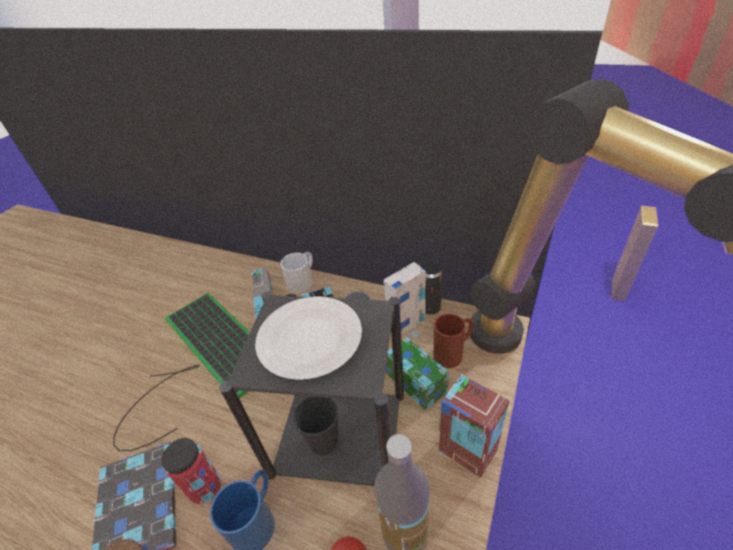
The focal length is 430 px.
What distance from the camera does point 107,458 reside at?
2.852 ft

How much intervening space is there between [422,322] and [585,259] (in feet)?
4.527

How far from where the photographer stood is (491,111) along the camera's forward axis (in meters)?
0.897

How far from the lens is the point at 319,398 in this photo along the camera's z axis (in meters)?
0.817

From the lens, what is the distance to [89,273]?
1.334 meters

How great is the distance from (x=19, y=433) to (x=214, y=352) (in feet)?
1.403

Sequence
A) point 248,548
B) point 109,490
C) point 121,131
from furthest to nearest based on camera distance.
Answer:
point 121,131
point 109,490
point 248,548

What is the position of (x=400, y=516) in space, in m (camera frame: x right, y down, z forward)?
(0.046, 0.322, 0.575)

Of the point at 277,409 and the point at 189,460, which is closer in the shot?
the point at 189,460

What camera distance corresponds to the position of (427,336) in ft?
3.395

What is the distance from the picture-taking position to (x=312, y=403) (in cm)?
82.4

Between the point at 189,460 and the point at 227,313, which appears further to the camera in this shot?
the point at 227,313

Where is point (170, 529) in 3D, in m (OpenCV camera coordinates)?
(-0.337, 0.438, 0.744)

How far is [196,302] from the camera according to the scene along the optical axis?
1.168 meters

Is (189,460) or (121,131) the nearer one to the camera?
(189,460)

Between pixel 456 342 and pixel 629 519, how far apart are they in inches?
34.17

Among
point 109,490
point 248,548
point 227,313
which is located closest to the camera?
point 248,548

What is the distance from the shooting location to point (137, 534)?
2.435ft

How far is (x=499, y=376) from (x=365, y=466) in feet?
1.140

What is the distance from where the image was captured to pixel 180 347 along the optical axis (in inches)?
42.30

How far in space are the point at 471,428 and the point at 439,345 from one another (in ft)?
0.802

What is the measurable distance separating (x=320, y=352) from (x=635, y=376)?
1.437 meters

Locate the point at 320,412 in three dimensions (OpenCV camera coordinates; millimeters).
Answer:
(-90, 269, 841)
